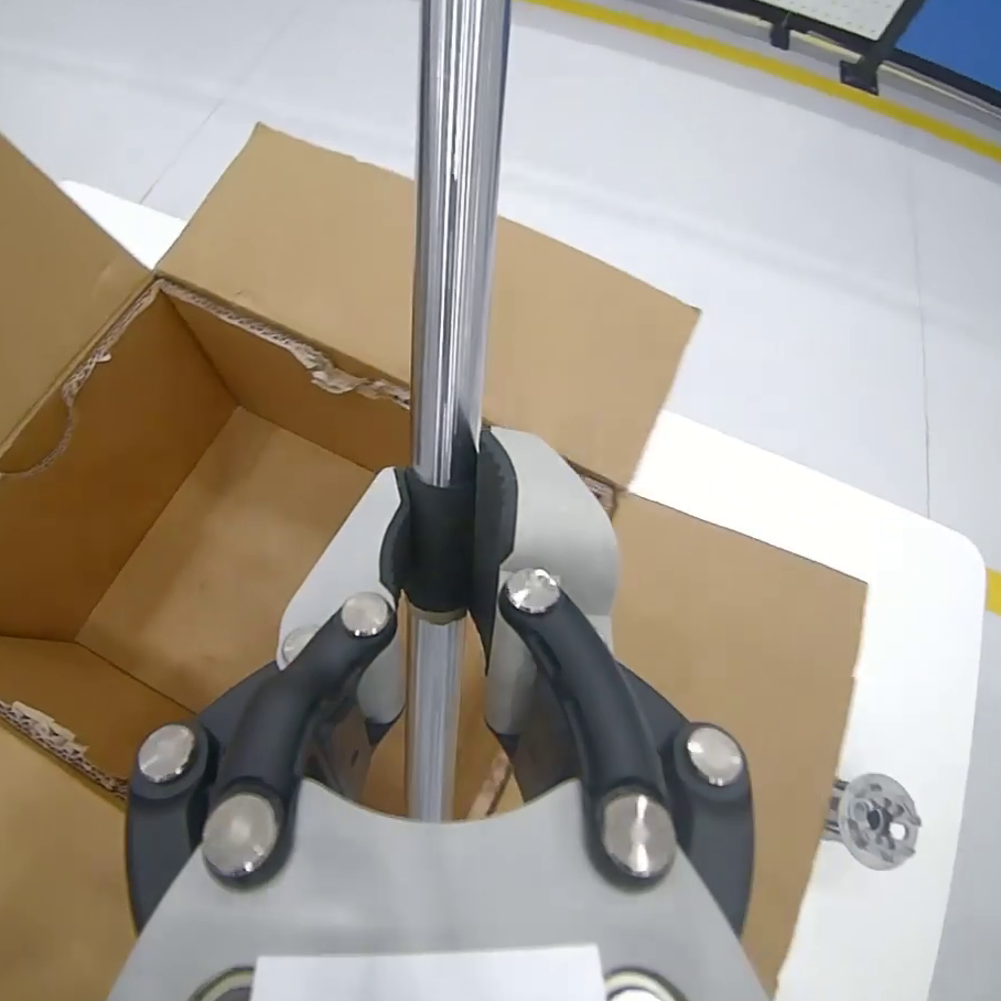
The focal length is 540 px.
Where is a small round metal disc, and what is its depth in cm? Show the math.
Position in the image: (871, 820)
Opposite edges: (863, 864), (885, 774)
Span in the image = √((885 − 863)² + (864 − 774)²) = 93 px
Real span ≈ 5.7 cm
Depth = focal length × real span / span in the image = 540 × 5.7 / 93 = 33.1 cm
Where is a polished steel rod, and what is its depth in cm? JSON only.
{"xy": [459, 197], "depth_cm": 11.1}
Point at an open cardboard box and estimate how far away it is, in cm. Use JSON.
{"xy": [138, 482], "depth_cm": 38.4}
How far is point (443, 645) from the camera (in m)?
0.141
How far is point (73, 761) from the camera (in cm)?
23.2
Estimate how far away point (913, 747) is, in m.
0.394
